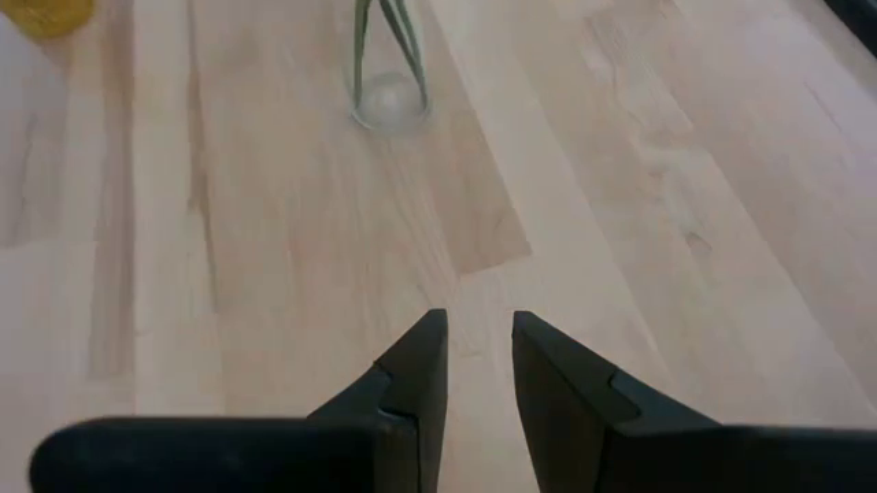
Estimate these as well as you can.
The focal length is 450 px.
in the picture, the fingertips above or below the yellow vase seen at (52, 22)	Below.
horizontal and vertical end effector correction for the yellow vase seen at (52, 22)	0.31 m to the left / 0.10 m up.
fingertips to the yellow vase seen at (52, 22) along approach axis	0.28 m.
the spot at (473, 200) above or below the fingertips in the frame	Above.
